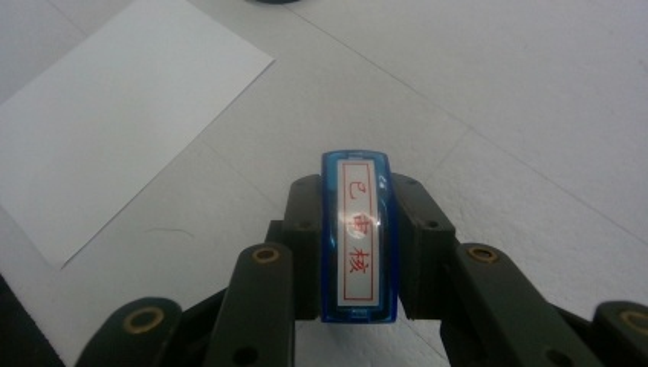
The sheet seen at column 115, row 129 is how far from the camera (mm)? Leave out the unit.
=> 177
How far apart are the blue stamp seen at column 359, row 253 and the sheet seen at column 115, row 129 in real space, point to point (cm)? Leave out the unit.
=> 16.1
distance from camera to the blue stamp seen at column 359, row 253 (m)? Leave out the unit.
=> 0.081
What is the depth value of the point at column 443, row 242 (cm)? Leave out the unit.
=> 7.4
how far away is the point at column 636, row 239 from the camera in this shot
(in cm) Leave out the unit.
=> 14.0
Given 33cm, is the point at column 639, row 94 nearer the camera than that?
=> Yes.
